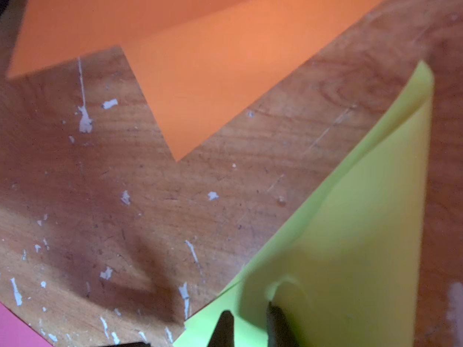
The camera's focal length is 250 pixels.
required lateral move for the paper near (336,267):
Right
